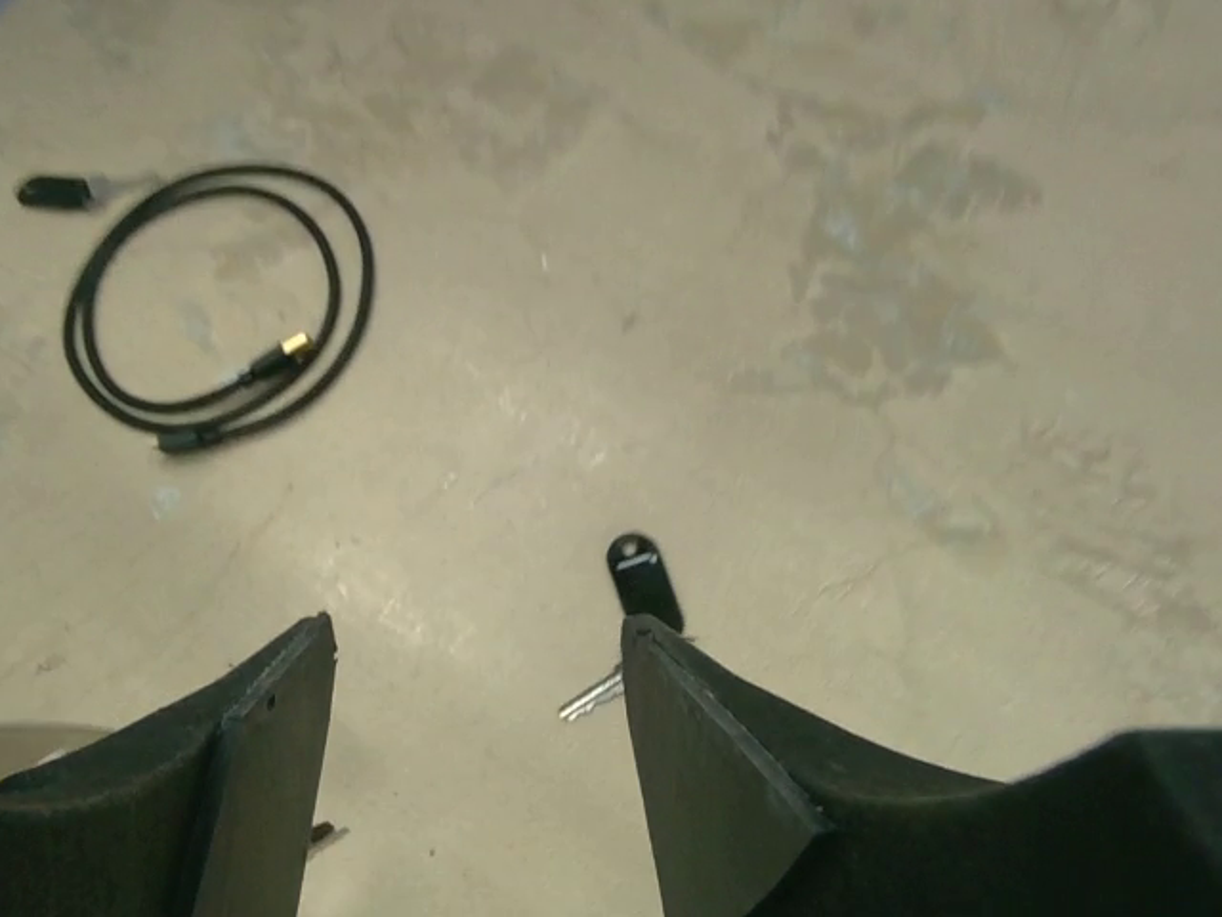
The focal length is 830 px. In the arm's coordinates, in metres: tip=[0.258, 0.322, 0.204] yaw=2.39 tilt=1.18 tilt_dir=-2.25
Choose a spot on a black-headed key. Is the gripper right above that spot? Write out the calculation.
Black-headed key: pixel (644, 579)
Spot straight below the gripper: (570, 709)
Error right in the image ≈ 0.032 m
Error up in the image ≈ 0.051 m
Image right, in the arm's axes = (cos(yaw), sin(yaw)) = (cos(2.39), sin(2.39)) = (-0.731, 0.683)
Image up, in the arm's axes = (-sin(yaw), cos(yaw)) = (-0.683, -0.731)
Move = error right * image right + error up * image up = 0.032 * (-0.731, 0.683) + 0.051 * (-0.683, -0.731) = (-0.058, -0.015) m
Goal = tip + move = (0.258, 0.322) + (-0.058, -0.015) = (0.200, 0.307) m
Distance to move = sqrt((-0.058)^2 + (-0.015)^2) = 0.060 m
Lined up (within 0.02 m)? 0.060 >= 0.02, so no
